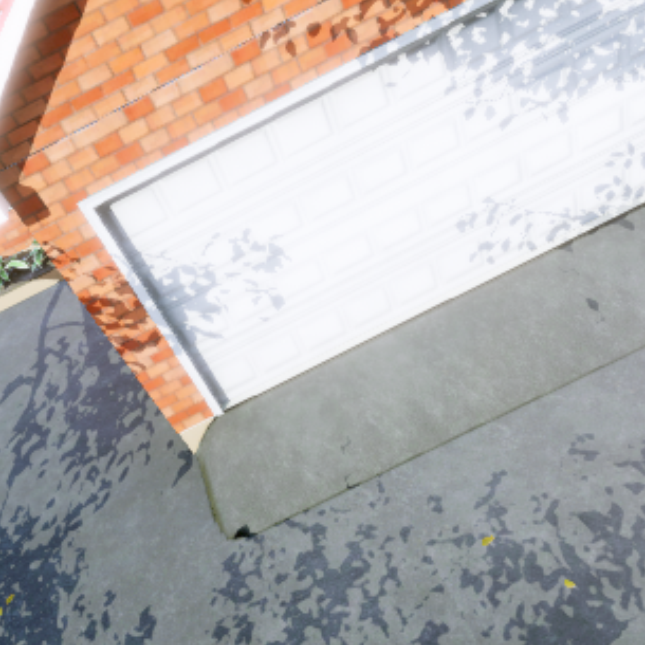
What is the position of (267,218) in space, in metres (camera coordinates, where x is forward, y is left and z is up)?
(5.84, 0.50, 0.86)

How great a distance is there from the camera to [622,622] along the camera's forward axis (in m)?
4.49

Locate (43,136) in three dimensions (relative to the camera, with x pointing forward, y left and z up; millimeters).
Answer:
(4779, 2003, 1306)

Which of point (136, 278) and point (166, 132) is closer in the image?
point (166, 132)

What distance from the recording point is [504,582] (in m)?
4.91

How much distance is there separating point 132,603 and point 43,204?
349 centimetres

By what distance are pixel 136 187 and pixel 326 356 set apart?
2.54m

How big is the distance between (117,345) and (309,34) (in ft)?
9.69

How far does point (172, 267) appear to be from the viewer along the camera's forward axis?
5783 mm

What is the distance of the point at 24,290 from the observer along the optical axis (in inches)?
416

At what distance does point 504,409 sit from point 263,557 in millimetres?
2476

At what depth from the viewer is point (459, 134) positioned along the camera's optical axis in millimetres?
6041

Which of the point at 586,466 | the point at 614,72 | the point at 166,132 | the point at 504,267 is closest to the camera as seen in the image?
the point at 166,132

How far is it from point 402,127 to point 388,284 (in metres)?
1.49

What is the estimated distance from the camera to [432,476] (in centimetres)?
578

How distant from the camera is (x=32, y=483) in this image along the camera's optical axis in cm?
731

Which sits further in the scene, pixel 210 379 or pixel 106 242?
pixel 210 379

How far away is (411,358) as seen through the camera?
21.4 feet

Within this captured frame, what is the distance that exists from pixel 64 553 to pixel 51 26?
4723 mm

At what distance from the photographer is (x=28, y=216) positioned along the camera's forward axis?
16.5ft

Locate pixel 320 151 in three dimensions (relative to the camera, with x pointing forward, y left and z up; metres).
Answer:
(5.68, 0.05, 1.37)

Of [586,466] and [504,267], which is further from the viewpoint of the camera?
[504,267]

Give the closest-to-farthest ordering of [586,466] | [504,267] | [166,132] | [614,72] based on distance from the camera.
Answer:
[166,132], [586,466], [614,72], [504,267]
